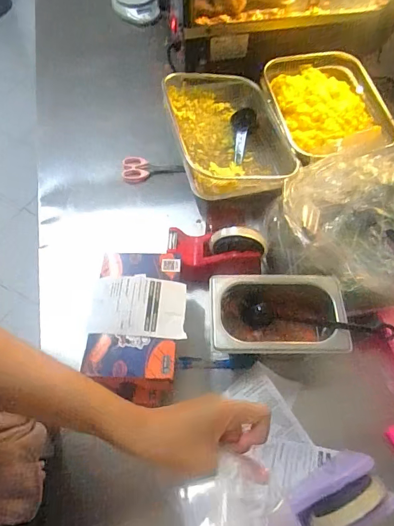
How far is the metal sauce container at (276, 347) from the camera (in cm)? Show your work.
Opposite edges: (208, 314), (346, 314)
Physical span ≈ 19.1 cm
Apparent span = 346 - 208 = 138 px
Focal length ≈ 400 px
Depth = focal length × physical span / apparent span = 400 × 19.1 / 138 = 55.4 cm
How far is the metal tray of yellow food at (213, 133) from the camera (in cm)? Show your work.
Opposite edges: (211, 73), (248, 195)
Physical span ≈ 24.2 cm
Apparent span = √((248 - 211)² + (195 - 73)²) = 127 px
Depth = focal length × physical span / apparent span = 400 × 24.2 / 127 = 76.2 cm
